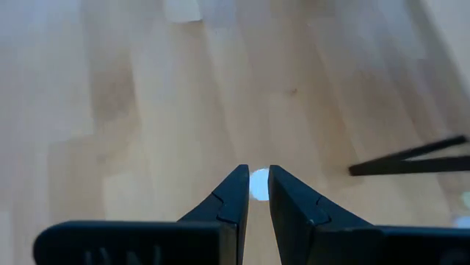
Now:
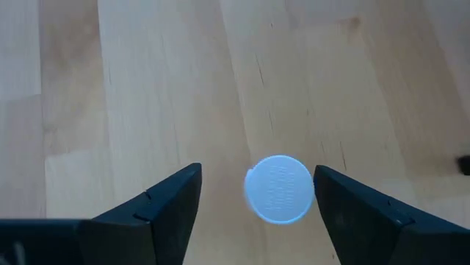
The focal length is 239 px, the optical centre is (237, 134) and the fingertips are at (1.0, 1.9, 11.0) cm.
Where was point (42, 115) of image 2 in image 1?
[96, 149]
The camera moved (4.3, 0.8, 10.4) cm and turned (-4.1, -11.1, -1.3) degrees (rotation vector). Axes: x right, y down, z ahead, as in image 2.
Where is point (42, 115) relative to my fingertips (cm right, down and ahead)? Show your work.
Same point in image 1: (96, 149)
Lens distortion: small
Corrected for the turn = (96, 149) rotated by (4.1, 11.1, 1.3) degrees = (153, 129)
Disparity in x = 153 - 42 = 111 px
Pixels from centre = 153 - 237 = -84 px
Depth = (focal length * move right - pixels from centre * move ahead) / disparity = (239 * 4.3 - (-84) * 10.4) / 111 = (1027.7 - (-873.6)) / 111 = 1901.3 / 111 = 17.1 cm
Right of the camera ~ -14.2 cm
Down from the camera ~ -1.4 cm
Offset = (right, down, depth) - fingertips = (-14.2, -1.4, 17.1) - (1.0, 1.9, 11.0) = (-15.2, -3.3, 6.1) cm
Is that point where the fingertips would close? no
